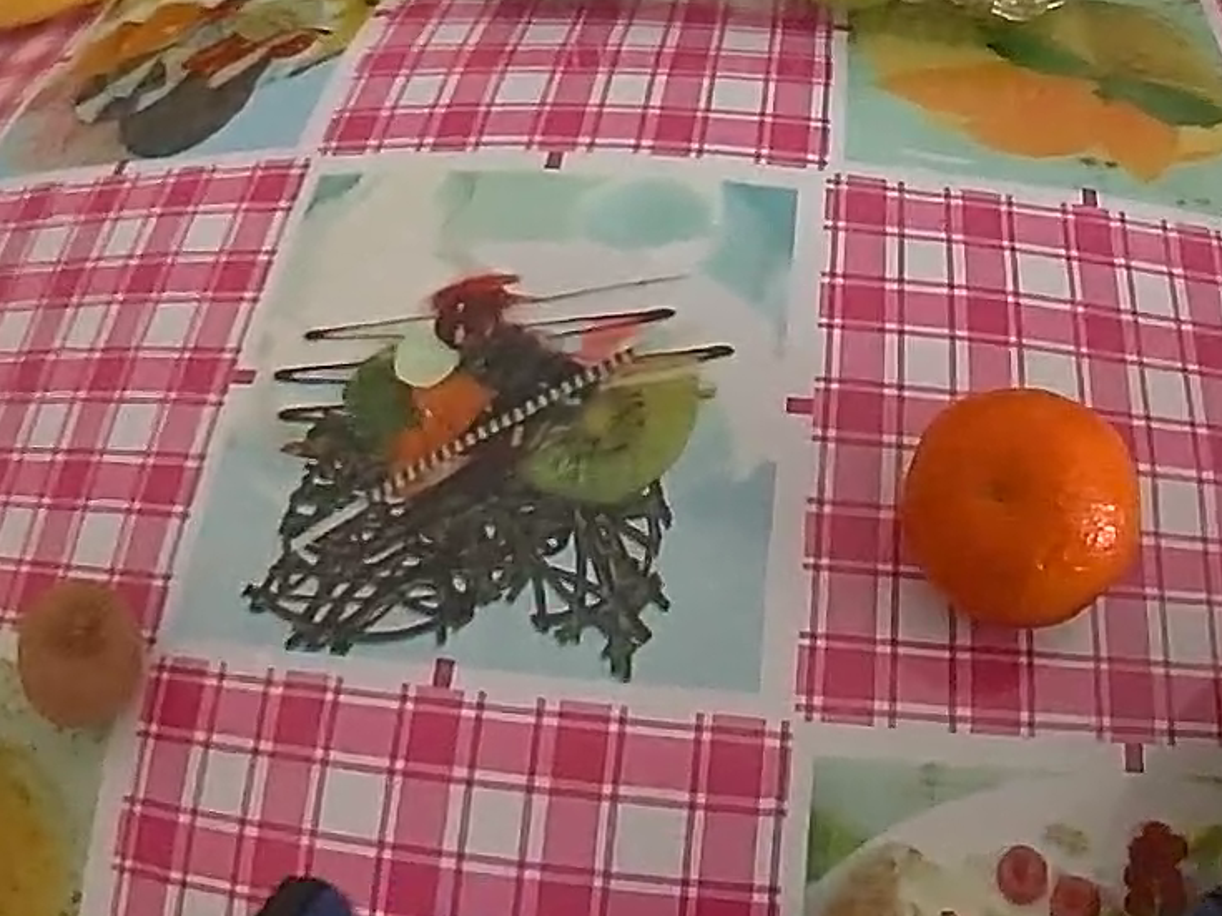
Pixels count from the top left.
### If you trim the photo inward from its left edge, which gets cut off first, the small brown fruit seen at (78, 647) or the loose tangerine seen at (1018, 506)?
the small brown fruit

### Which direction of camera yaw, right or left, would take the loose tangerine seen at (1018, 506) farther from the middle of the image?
left

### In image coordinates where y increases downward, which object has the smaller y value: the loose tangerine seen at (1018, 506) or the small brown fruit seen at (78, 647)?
the loose tangerine

